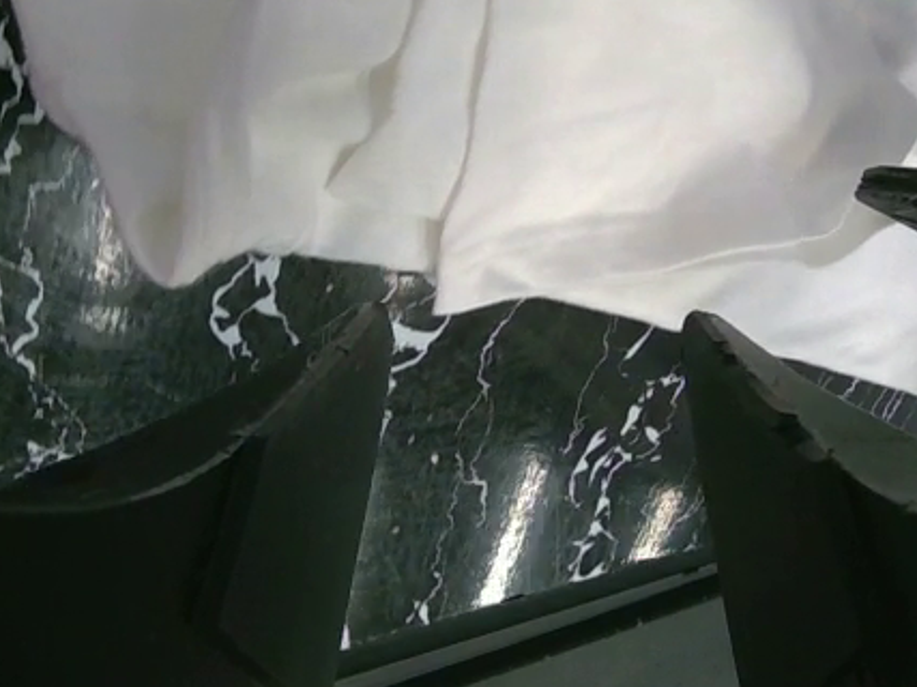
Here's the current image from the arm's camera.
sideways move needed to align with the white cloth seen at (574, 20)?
0.9 cm right

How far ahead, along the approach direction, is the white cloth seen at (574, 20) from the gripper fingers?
10.6 cm

